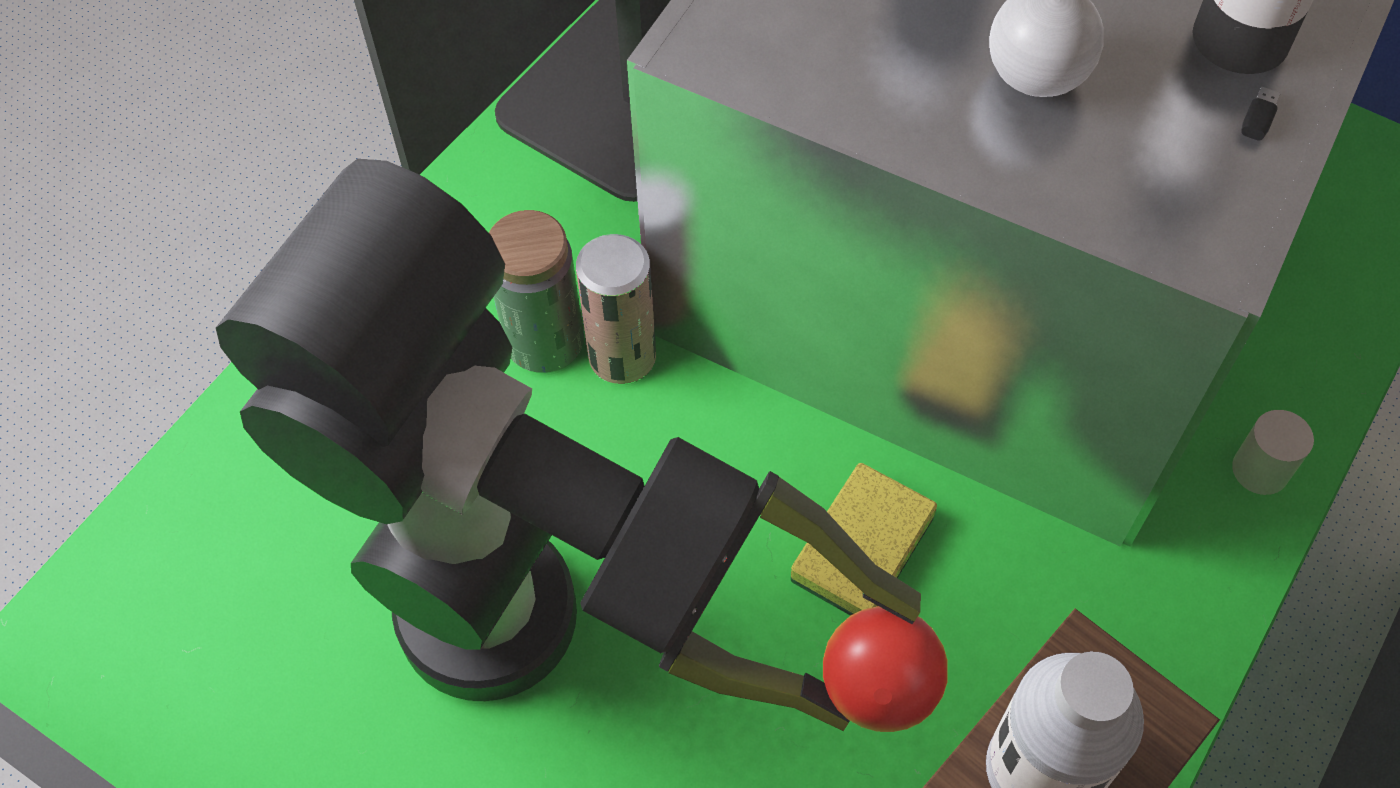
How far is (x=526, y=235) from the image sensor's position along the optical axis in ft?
3.619

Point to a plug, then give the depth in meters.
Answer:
(1260, 114), 0.916 meters

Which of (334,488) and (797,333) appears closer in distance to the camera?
(334,488)

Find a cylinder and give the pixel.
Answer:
[1272,452]

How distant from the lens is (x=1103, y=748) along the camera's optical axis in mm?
650

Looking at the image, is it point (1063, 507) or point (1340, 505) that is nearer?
point (1063, 507)

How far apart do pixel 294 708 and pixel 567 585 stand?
20.9cm

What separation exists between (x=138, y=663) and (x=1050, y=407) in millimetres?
662

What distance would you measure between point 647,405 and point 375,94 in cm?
115.2

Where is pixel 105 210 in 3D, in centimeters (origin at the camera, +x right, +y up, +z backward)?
(-80.4, 24.8, -207.7)

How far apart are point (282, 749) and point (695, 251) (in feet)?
1.475

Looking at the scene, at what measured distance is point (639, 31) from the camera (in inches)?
48.72

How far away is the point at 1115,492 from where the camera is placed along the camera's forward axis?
42.16 inches

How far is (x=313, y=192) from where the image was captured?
208.9 cm

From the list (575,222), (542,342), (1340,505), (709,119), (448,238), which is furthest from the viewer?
(1340,505)

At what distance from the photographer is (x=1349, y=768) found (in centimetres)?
157.3

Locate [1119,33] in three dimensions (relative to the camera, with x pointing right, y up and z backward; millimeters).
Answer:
(263, 226, -962)

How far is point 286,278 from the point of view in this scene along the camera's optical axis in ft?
2.331

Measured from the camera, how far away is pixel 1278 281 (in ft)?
4.074
